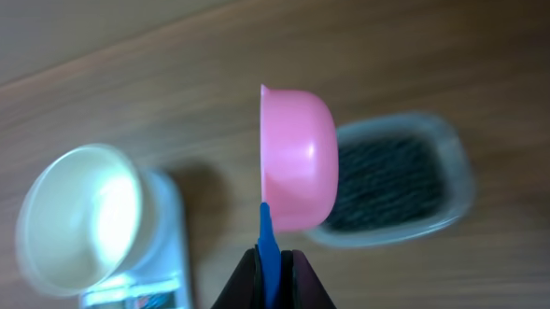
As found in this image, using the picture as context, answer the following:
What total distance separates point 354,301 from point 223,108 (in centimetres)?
30.9

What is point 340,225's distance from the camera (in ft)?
1.046

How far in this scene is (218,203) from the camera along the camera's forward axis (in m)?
0.415

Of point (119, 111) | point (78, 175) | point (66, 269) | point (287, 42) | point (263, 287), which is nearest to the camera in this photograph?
point (263, 287)

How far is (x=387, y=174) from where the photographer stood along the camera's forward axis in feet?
1.062

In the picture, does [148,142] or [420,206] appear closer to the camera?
[420,206]

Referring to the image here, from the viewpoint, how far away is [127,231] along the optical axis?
0.396m

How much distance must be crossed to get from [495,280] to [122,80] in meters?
0.595

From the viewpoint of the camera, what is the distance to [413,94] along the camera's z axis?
15.09 inches

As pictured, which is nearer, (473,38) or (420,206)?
(420,206)

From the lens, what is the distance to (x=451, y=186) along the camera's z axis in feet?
0.932

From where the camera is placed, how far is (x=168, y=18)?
20.29 inches

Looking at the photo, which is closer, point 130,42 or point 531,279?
point 531,279

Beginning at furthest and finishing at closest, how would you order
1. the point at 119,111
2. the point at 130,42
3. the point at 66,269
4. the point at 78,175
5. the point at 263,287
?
1. the point at 130,42
2. the point at 119,111
3. the point at 78,175
4. the point at 66,269
5. the point at 263,287

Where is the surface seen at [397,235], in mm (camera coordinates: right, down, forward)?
(116, 77, 286)

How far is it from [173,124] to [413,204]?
353 millimetres

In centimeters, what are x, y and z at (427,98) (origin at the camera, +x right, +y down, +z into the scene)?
(19.1, -7.0, 37.8)

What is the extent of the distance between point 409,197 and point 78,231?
0.422 meters

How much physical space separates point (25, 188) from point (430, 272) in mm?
632

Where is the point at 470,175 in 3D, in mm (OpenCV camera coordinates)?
(223, 25, 343)

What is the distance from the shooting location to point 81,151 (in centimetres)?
37.1

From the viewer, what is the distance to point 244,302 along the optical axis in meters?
0.063

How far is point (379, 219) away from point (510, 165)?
0.543 ft
